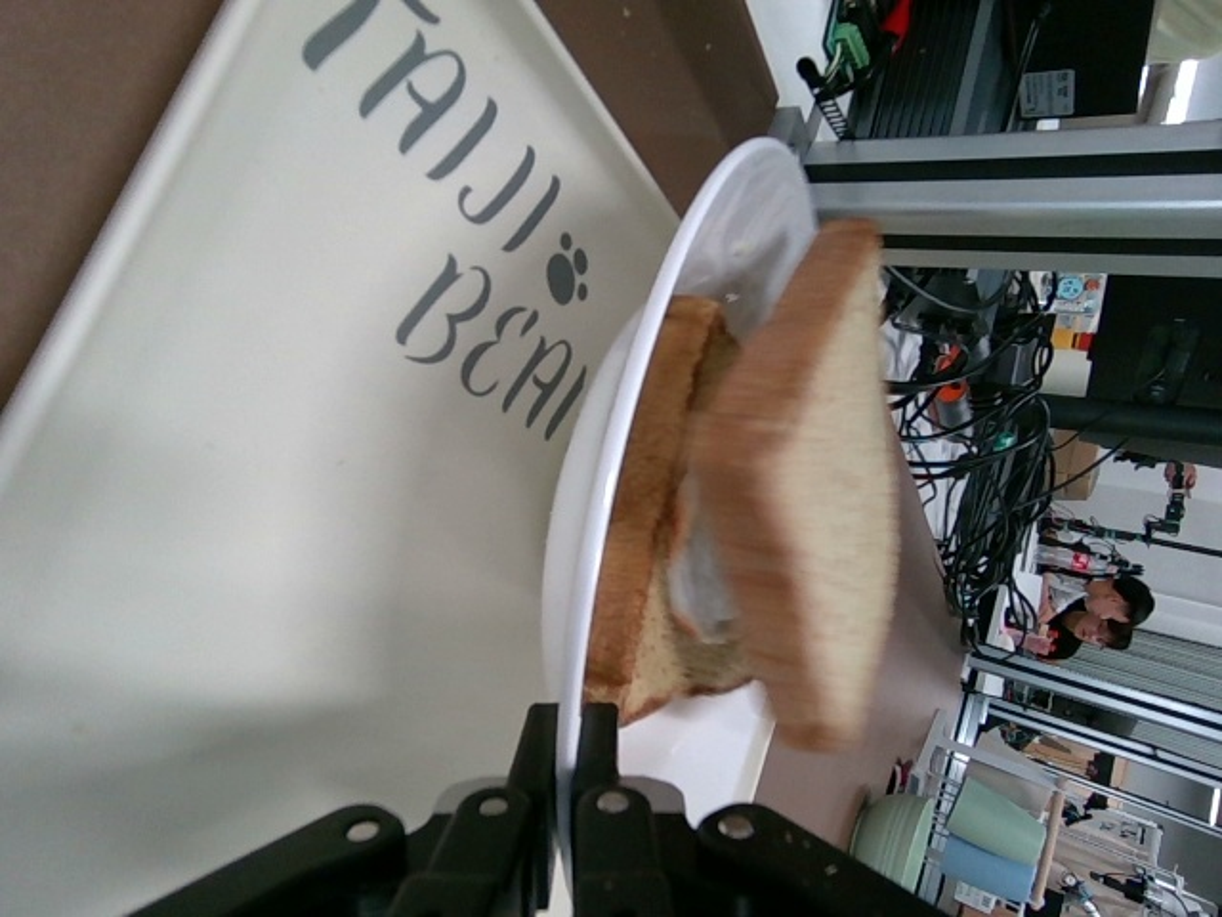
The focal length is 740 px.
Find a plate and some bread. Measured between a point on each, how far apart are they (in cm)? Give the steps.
Plate: at (745, 234), depth ≈ 19.8 cm
Bread: at (791, 440), depth ≈ 15.6 cm
Offset in the image plane ≈ 5.7 cm
Depth offset = 19.8 - 15.6 = 4.2 cm
Straight-line distance = sqrt(offset in the image plane^2 + depth offset^2) = sqrt(5.7^2 + 4.2^2) = 7.1 cm
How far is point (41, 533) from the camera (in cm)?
11.7
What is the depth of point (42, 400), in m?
0.114
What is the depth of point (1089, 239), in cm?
25.0
